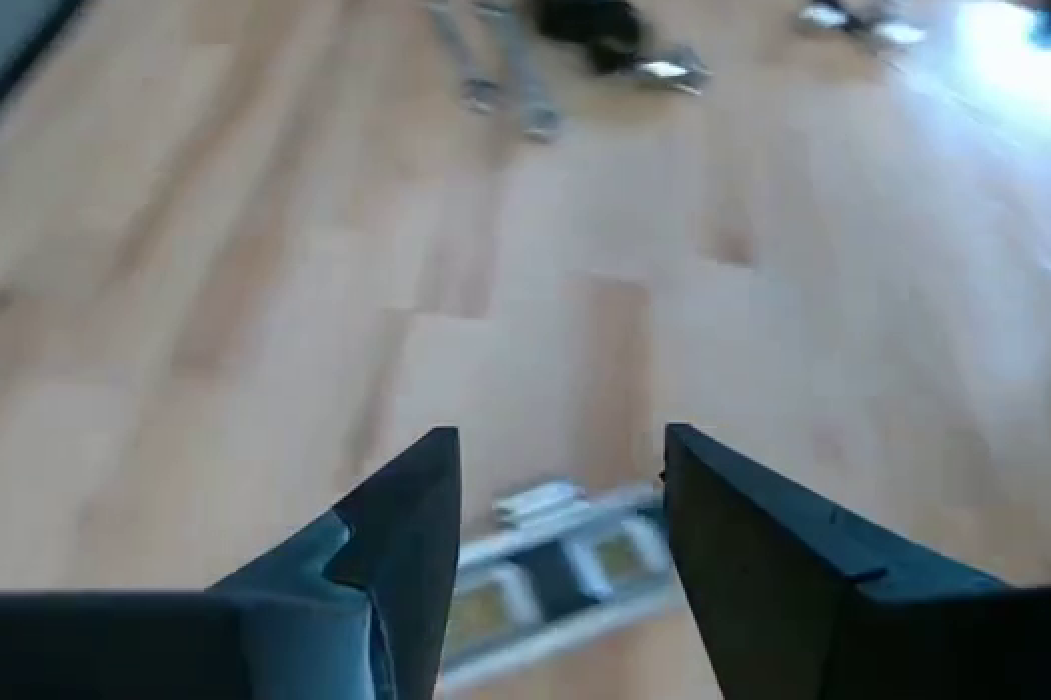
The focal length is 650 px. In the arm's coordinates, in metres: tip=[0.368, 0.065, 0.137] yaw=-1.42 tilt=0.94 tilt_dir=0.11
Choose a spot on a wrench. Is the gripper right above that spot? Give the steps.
Wrench: pixel (539, 113)
Going straight down, the gripper lands at: (513, 608)
Error right in the image ≈ 0.017 m
Error up in the image ≈ 0.267 m
Image right, in the arm's axes = (cos(yaw), sin(yaw)) = (cos(-1.42), sin(-1.42)) = (0.150, -0.989)
Image up, in the arm's axes = (-sin(yaw), cos(yaw)) = (0.989, 0.150)
Move = error right × image right + error up × image up = 0.017 × (0.150, -0.989) + 0.267 × (0.989, 0.150) = (0.267, 0.023) m
Target = tip + move = (0.368, 0.065) + (0.267, 0.023) = (0.635, 0.088) m
Length of the move = √(0.267² + 0.023²) = 0.268 m
Lined up (within 0.02 m)? 0.268 ≥ 0.02, so no
